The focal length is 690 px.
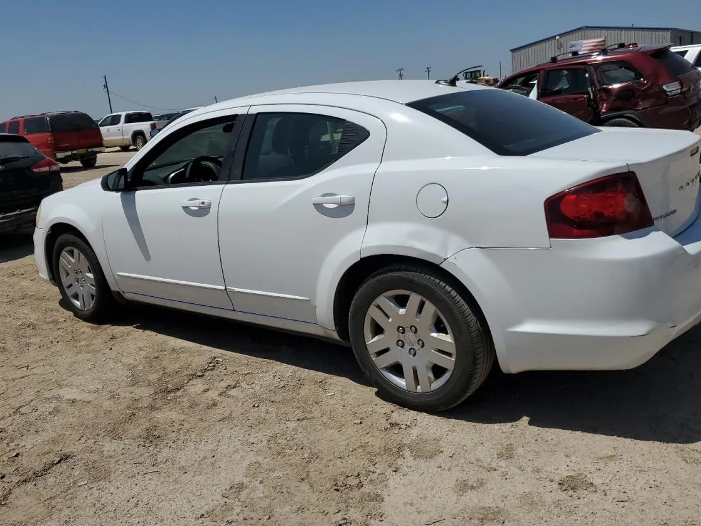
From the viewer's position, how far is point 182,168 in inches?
181

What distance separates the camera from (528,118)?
3.79m

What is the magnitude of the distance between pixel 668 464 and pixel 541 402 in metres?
0.75

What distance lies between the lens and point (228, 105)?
430 cm

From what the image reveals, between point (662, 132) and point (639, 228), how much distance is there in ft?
3.64

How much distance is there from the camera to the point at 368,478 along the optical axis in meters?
2.99

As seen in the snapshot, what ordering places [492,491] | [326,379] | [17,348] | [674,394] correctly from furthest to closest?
[17,348] → [326,379] → [674,394] → [492,491]

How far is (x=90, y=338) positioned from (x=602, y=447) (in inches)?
147

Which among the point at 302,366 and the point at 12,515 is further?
the point at 302,366

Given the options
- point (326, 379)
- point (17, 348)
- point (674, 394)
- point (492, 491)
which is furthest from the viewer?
point (17, 348)

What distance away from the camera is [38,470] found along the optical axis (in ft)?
10.9

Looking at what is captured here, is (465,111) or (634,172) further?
(465,111)

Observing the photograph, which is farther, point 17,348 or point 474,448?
point 17,348

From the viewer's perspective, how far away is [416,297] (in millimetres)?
3301

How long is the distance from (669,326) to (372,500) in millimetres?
1442

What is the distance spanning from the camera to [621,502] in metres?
2.64

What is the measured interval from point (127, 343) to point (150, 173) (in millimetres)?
1239

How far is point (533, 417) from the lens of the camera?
3358 millimetres

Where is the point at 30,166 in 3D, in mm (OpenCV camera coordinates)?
(-4164, -1262, 8990)

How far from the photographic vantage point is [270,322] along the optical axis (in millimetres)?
4066

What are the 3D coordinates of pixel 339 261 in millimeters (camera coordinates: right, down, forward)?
(-58, -8, 3533)

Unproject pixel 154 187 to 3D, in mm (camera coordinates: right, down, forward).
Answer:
(-1308, -504, 4599)

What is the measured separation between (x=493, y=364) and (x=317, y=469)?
109 cm
